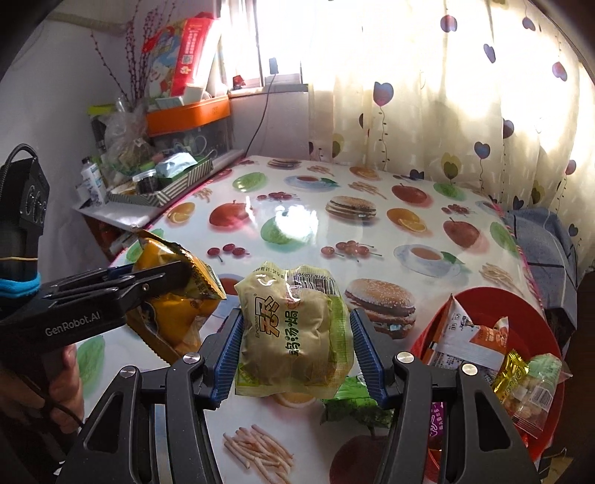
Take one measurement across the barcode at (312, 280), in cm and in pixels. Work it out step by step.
Physical span ≈ 2.4 cm
Edge pixels: (293, 275), (335, 288)
Span in pixels = √((335 - 293)² + (288 - 275)²) = 44 px
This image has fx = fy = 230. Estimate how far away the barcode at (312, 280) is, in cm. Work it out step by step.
Distance = focal length · physical span / span in pixels = 230 · 2.4 / 44 = 12.5 cm
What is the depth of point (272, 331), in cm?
10.0
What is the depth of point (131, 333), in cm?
22.9
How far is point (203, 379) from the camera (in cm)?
6.7
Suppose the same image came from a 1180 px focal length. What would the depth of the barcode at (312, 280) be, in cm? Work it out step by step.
Distance = focal length · physical span / span in pixels = 1180 · 2.4 / 44 = 64.4 cm
